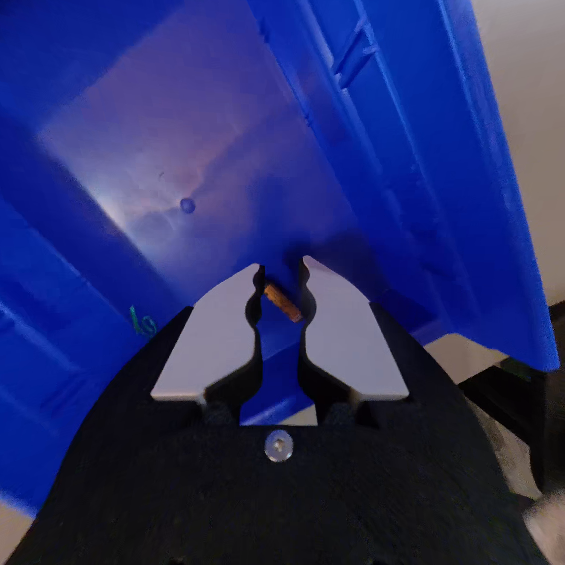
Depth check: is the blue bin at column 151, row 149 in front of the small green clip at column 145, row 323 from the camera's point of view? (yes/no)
yes
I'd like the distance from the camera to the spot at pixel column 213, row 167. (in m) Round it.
approx. 0.15 m
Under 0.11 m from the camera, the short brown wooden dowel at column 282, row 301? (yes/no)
no
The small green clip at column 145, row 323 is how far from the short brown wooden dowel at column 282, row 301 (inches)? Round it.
approx. 4 in
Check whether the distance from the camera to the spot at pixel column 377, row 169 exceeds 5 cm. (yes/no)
yes
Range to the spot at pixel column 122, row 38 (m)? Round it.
approx. 0.13 m
